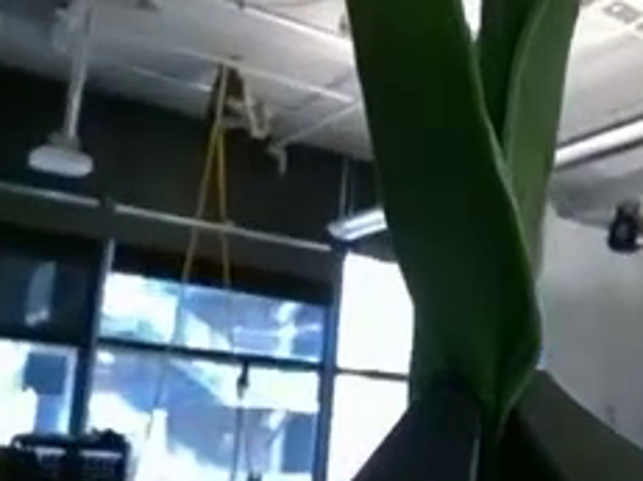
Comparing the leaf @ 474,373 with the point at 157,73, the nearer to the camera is the leaf @ 474,373.
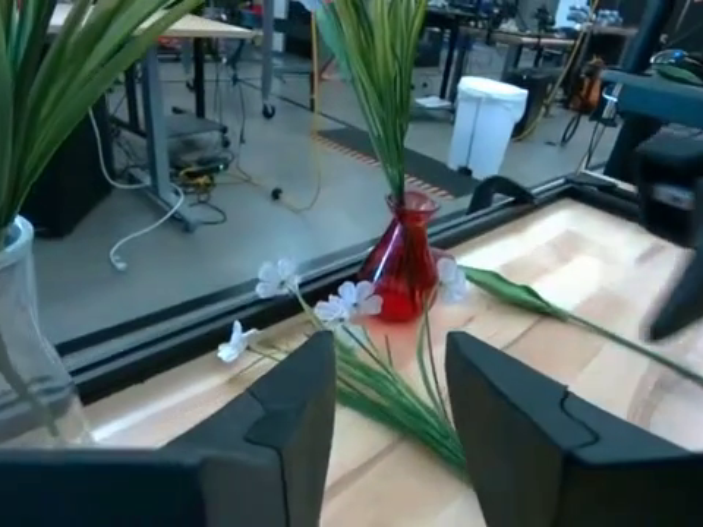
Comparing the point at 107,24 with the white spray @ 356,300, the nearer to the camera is the point at 107,24.
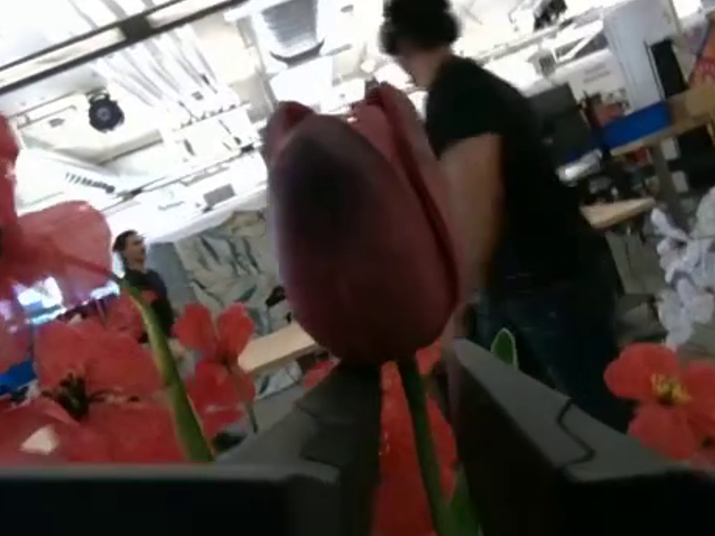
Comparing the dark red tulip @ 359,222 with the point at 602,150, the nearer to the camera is the dark red tulip @ 359,222.
